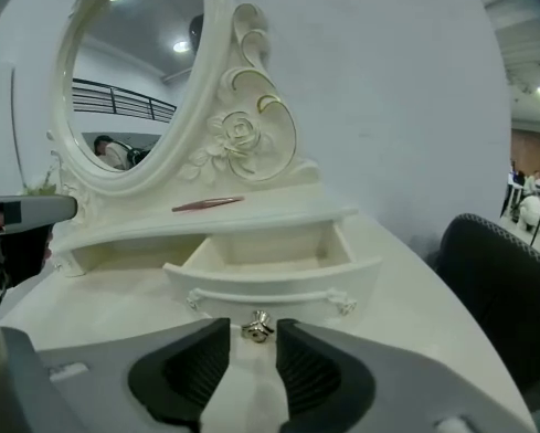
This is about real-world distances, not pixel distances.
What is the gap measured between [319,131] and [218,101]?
0.175 meters

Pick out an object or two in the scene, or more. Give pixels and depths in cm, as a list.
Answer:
- drawer (274, 249): 19.3 cm

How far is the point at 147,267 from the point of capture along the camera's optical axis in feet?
0.844

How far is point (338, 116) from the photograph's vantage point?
264 mm

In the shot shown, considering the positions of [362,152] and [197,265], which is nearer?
[197,265]

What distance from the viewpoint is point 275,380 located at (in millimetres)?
90

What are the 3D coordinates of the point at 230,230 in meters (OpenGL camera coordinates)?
(-0.040, -0.014, -0.162)

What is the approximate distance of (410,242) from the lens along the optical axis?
13.23 inches

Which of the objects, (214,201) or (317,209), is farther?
(214,201)

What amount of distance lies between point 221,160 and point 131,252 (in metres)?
0.306

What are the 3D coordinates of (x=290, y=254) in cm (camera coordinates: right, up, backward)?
(2.6, -4.6, -19.9)

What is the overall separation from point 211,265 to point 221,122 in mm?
219

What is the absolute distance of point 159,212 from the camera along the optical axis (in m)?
0.286

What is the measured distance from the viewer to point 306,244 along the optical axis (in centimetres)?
19.3

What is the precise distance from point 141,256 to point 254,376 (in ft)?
1.103

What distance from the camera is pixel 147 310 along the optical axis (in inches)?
6.50

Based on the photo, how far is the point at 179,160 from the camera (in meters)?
0.266

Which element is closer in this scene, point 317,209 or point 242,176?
point 317,209
